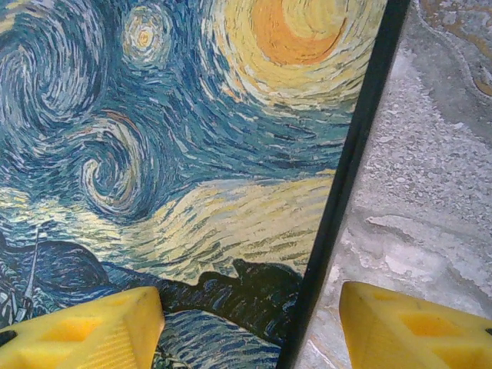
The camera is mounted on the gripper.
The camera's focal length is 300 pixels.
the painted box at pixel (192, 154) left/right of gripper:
left
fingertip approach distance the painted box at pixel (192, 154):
0.023 metres
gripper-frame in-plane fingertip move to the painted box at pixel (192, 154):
0.019 metres to the left, 0.039 metres up
